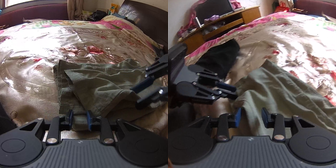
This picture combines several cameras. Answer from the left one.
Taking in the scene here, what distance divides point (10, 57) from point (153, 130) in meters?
0.500

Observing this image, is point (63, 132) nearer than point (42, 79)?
Yes

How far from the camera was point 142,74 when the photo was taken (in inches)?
11.01

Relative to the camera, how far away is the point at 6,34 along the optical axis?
0.521 meters

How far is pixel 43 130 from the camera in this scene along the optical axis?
8.0 cm

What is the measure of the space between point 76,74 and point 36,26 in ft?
2.785

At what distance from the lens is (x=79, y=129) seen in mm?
149

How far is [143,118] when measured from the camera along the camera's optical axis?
19.3cm

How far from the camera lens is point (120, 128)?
2.97 inches

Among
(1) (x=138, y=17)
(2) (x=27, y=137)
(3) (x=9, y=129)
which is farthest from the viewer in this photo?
(1) (x=138, y=17)

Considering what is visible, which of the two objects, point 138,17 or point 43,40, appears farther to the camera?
point 138,17

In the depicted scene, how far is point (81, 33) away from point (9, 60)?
1.636 ft

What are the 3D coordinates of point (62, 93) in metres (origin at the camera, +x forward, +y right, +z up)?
(0.169, -0.038, -0.017)

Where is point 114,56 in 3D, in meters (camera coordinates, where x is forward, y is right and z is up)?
(0.423, 0.140, 0.128)

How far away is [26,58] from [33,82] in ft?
0.440

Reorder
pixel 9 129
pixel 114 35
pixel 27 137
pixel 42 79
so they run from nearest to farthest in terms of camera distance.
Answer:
pixel 27 137 → pixel 9 129 → pixel 42 79 → pixel 114 35

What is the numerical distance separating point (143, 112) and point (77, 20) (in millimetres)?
2211

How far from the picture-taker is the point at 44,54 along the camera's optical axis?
0.328 meters

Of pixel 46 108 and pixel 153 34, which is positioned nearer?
pixel 46 108

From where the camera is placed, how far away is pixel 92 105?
162mm

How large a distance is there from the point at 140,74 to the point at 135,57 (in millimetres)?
259

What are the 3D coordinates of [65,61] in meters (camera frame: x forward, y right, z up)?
(0.219, -0.043, 0.053)

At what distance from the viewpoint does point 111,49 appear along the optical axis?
1.591ft
